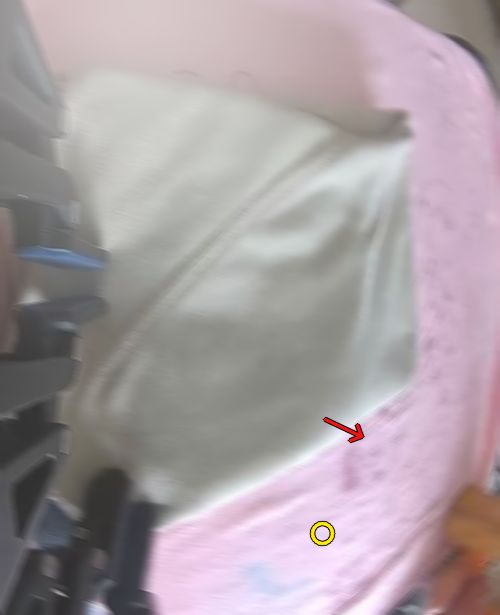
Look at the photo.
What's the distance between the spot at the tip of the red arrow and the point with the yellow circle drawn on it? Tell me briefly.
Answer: I'd say 3.4 in.
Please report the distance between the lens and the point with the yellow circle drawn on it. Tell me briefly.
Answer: It's about 12.0 in away.
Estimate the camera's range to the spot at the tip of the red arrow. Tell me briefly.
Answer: Looks like 12.2 in.
